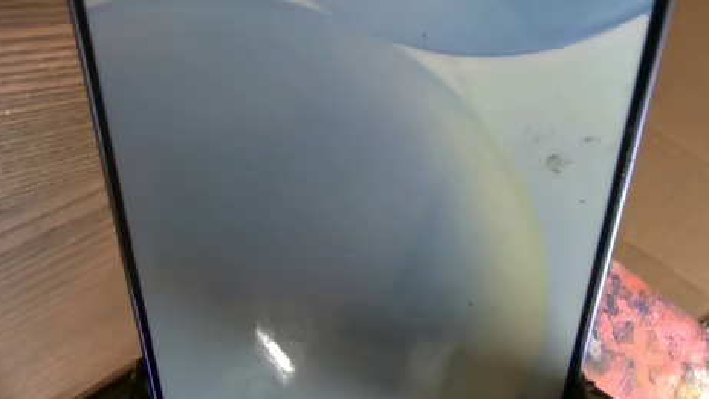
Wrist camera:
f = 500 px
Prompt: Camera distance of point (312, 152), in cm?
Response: 6.9 cm

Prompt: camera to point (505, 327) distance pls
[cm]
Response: 7.9 cm

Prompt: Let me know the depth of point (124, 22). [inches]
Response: 2.5 in

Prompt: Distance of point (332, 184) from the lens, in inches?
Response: 2.8 in

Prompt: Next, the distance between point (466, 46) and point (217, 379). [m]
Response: 0.066 m

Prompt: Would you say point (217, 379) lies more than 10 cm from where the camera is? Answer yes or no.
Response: no

